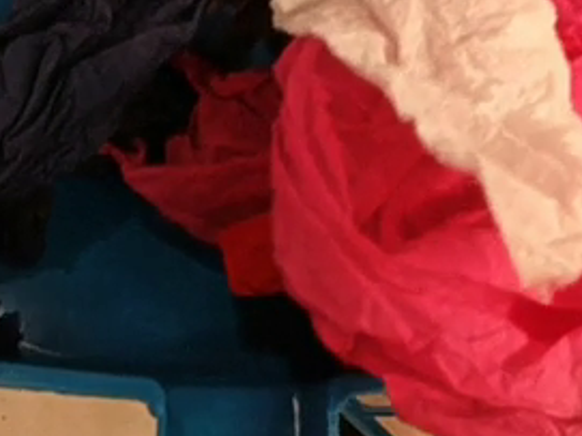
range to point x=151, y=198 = 11.5 centimetres
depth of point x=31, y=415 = 39.7 centimetres
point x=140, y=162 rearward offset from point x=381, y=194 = 4.2 centimetres
